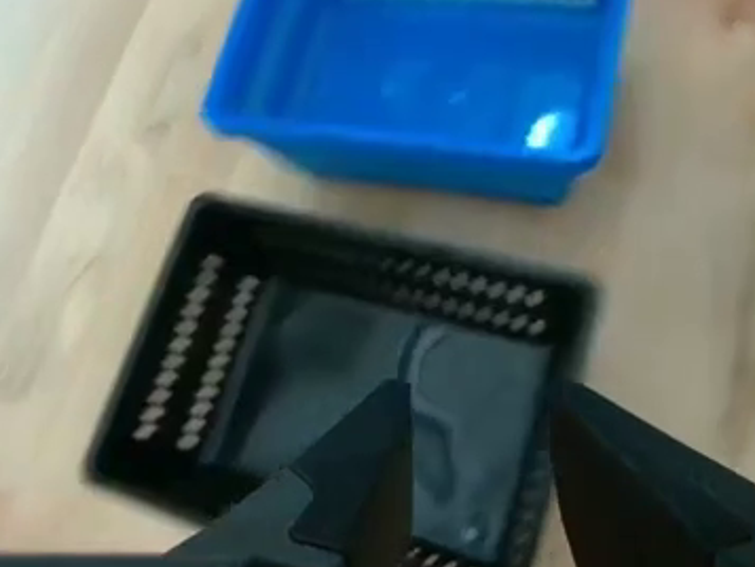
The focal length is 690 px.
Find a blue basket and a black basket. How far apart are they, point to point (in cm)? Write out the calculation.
Blue basket: pixel (417, 75), depth ≈ 32.0 cm
Black basket: pixel (309, 309), depth ≈ 29.8 cm
Difference in the image plane ≈ 11.9 cm
Depth difference = 32.0 − 29.8 = 2.2 cm
Straight-line distance = √(difference in the image plane² + depth difference²) = √(11.9² + 2.2²) = 12.1 cm
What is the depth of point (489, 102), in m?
0.307
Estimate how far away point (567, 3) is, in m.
0.300
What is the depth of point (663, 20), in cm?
30.4
